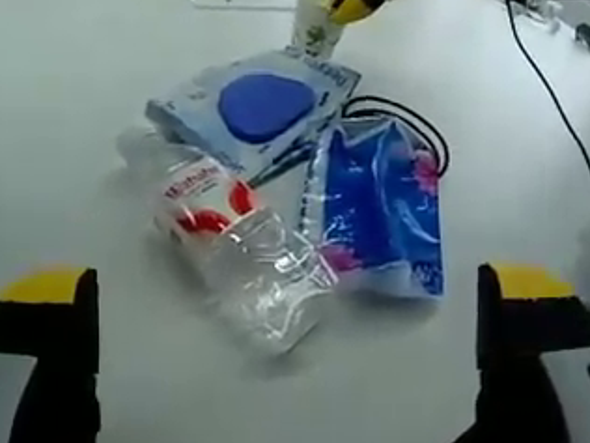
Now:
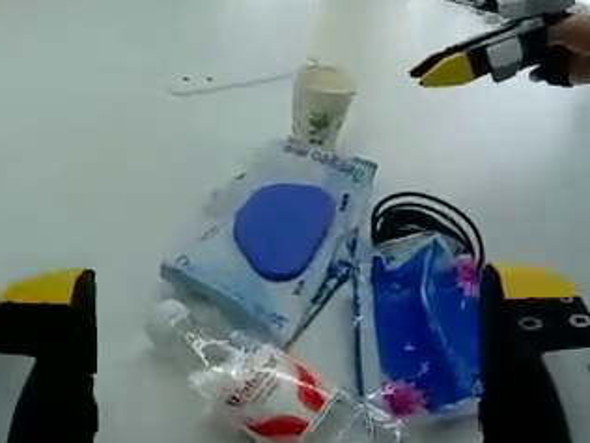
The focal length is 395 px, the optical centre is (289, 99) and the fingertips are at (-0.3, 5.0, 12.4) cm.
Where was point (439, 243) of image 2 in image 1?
[397, 129]
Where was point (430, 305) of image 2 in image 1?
[378, 175]
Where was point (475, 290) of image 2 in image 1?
[431, 192]
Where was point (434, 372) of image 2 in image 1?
[371, 235]
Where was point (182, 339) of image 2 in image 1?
[148, 154]
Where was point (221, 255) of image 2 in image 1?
[202, 112]
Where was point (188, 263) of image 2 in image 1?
[172, 107]
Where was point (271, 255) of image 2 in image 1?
[246, 121]
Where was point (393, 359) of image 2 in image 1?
[336, 218]
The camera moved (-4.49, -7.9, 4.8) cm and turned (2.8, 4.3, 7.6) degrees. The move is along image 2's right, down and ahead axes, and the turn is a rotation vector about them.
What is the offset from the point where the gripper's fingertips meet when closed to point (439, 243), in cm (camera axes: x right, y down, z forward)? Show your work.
Same point in image 1: (397, 129)
Lens distortion: too large to triangulate
Estimated depth ≈ 26.7 cm
Right of the camera ≈ 11.3 cm
Down from the camera ≈ 10.9 cm
Offset = (right, down, depth) - fingertips = (11.3, 10.9, 26.7) - (-0.3, 5.0, 12.4) = (11.6, 5.9, 14.3) cm
If I closed now, would that point be between the fingertips? no
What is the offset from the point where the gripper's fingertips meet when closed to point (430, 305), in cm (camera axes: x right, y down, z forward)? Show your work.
Same point in image 1: (378, 175)
Lens distortion: too large to triangulate
Estimated depth ≈ 22.9 cm
Right of the camera ≈ 9.6 cm
Down from the camera ≈ 14.0 cm
Offset = (right, down, depth) - fingertips = (9.6, 14.0, 22.9) - (-0.3, 5.0, 12.4) = (9.9, 9.0, 10.5) cm
If I closed now, would that point be between the fingertips? no
